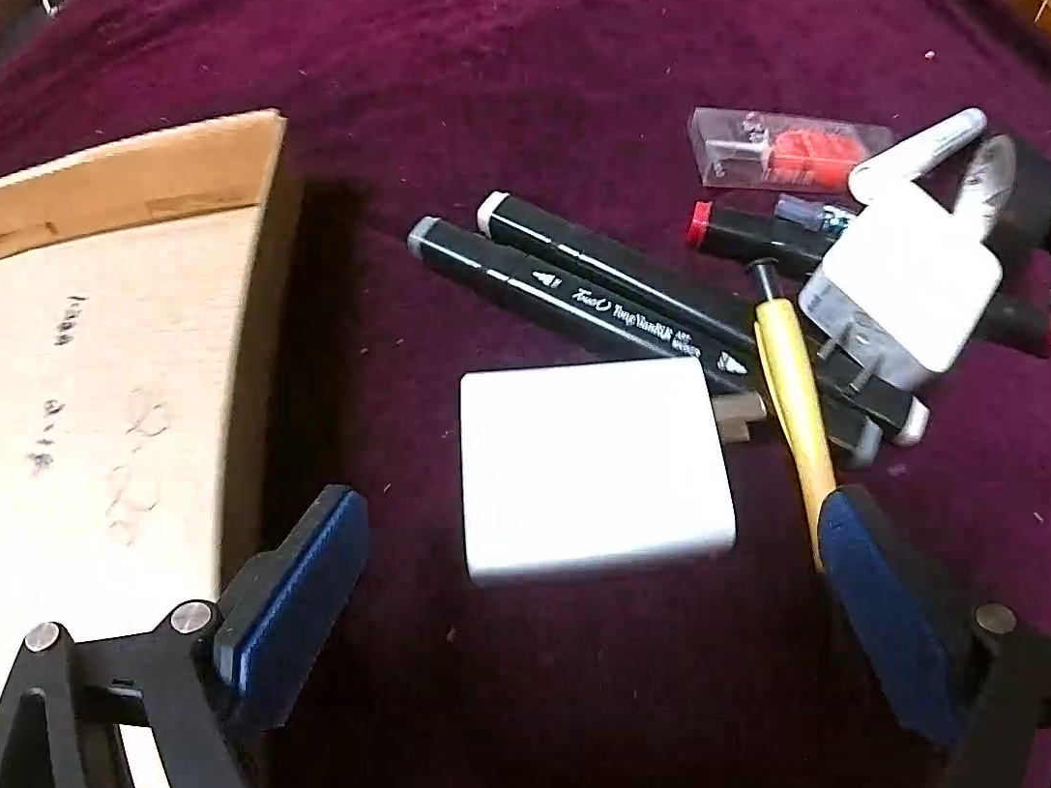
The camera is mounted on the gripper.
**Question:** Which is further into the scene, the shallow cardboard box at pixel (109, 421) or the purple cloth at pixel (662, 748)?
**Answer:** The shallow cardboard box

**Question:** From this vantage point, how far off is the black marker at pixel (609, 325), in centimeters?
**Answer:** Approximately 15.3 centimeters

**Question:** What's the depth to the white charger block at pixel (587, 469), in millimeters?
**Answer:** Approximately 120 millimeters

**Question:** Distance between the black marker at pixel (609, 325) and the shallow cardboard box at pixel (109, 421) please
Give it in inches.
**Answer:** Approximately 6.1 inches

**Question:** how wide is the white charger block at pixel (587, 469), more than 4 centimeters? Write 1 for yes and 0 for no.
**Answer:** 1

